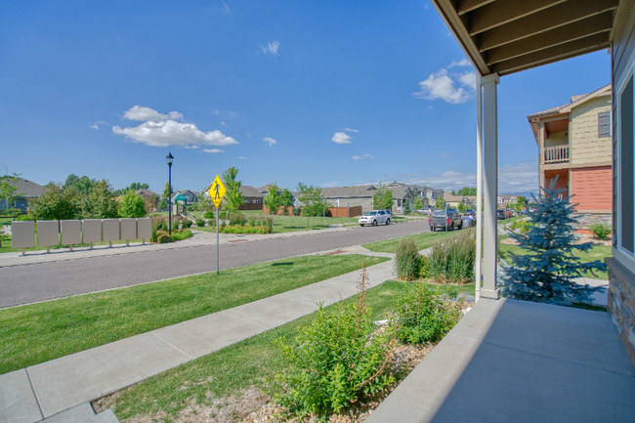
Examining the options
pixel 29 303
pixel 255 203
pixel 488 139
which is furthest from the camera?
pixel 255 203

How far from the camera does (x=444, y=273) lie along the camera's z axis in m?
7.65

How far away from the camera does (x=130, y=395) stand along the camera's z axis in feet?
10.5

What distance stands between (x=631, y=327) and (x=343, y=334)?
105 inches

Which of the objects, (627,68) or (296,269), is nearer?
(627,68)

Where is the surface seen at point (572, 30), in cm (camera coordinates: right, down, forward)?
(340, -240, 422)

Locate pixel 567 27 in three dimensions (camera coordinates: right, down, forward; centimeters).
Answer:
(336, -247, 427)

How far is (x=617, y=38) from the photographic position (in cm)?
386

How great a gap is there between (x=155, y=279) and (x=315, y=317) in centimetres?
573

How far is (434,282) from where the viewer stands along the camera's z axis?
303 inches

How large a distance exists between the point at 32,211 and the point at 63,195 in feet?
5.27

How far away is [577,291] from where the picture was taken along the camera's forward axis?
5020 mm

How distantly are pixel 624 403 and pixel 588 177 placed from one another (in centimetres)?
1944

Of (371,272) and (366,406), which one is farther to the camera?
(371,272)

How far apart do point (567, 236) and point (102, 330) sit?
760 cm

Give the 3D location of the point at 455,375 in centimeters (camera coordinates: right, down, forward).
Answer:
(118, 140, 270)

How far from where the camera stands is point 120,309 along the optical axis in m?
5.90

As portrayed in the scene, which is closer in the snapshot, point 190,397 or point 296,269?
point 190,397

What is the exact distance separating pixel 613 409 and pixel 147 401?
3882 millimetres

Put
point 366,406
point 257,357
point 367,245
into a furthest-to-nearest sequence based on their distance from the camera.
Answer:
point 367,245 → point 257,357 → point 366,406

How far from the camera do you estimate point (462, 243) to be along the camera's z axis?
25.2 feet

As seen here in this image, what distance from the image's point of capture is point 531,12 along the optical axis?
11.6 feet

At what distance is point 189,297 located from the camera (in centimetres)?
660
